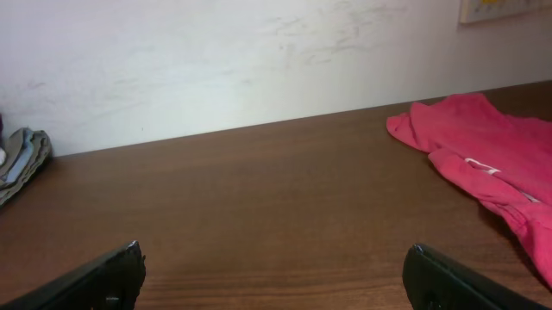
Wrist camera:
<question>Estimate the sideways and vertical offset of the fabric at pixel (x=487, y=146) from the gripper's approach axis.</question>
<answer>Right by 0.303 m, down by 0.084 m</answer>
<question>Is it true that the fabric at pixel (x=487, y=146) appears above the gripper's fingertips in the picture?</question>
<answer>Yes</answer>
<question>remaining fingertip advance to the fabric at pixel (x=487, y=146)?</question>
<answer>~0.295 m</answer>
